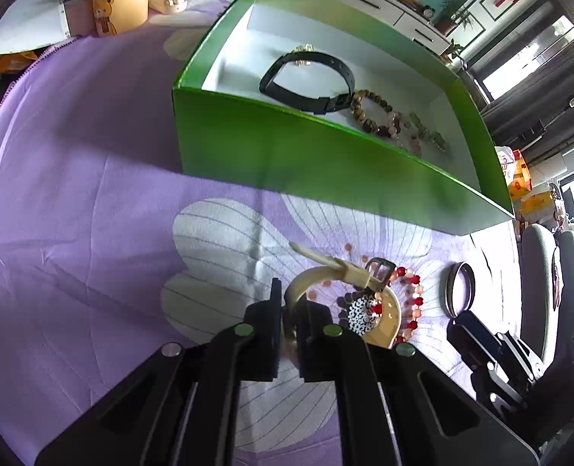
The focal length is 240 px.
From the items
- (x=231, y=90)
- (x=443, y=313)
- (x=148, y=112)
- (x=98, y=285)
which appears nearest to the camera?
(x=98, y=285)

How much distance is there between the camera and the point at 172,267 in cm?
12.1

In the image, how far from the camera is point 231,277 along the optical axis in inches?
5.16

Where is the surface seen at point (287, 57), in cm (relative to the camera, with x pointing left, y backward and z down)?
(0.0, -13.7, -12.9)

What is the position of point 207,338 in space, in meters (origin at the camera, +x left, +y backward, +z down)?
(0.044, -0.117, 0.059)

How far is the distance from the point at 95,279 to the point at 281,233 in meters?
0.122

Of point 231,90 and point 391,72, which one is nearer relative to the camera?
point 231,90

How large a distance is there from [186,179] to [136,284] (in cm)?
7.1

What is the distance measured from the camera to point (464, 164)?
0.208 meters

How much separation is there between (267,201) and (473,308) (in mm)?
259

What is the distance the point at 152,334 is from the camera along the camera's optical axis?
108mm

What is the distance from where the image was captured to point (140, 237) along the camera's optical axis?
4.65 inches

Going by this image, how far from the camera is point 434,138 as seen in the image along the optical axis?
22.6 cm

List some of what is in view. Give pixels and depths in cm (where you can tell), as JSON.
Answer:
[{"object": "brown bead bracelet", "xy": [370, 112]}, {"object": "black watch", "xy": [306, 78], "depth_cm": 19.0}]

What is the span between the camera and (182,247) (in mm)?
125

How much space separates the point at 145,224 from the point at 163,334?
0.064 m

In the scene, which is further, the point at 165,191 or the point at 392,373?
the point at 165,191

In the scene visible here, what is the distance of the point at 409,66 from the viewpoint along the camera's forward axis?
0.209m
